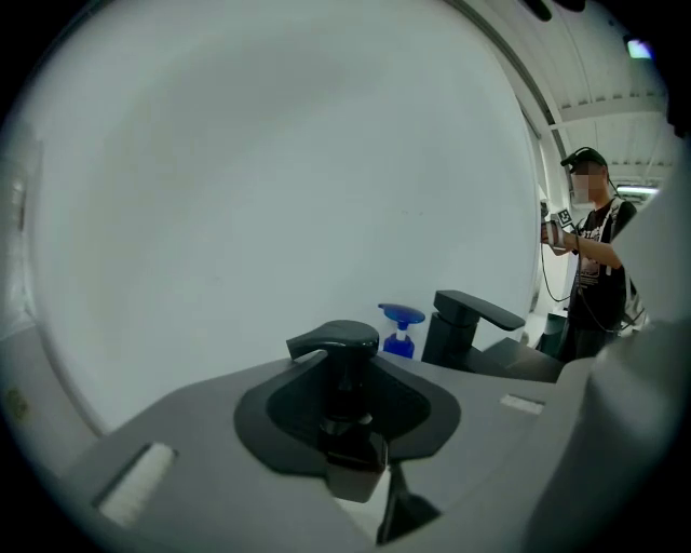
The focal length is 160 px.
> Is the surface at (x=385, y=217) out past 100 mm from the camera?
yes
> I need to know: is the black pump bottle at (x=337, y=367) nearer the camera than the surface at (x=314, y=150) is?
yes
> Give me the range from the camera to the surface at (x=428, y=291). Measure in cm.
22 cm.
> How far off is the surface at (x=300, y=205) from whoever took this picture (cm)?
It's 15 cm away.
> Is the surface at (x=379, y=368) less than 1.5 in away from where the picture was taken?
no
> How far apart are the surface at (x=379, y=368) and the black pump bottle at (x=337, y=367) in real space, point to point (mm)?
Roughly 30 mm.
